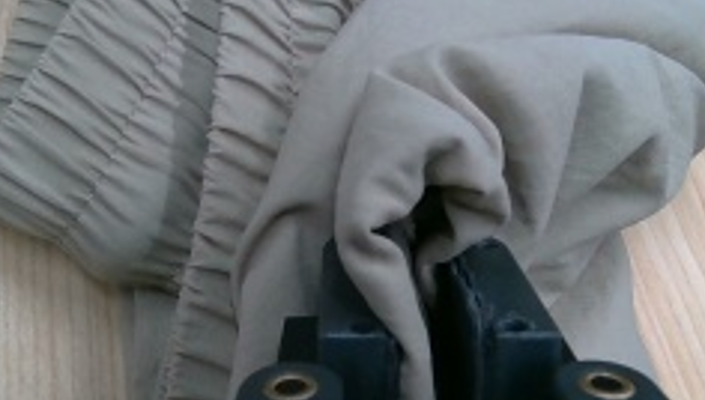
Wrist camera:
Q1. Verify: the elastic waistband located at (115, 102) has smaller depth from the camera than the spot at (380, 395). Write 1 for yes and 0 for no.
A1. 0

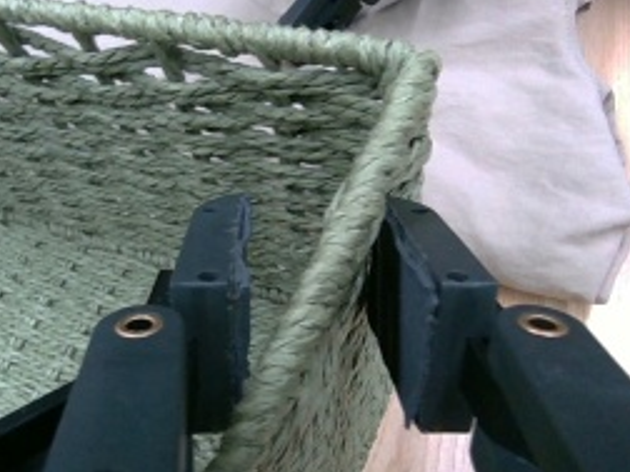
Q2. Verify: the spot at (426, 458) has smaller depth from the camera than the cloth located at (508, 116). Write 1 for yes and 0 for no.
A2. 1

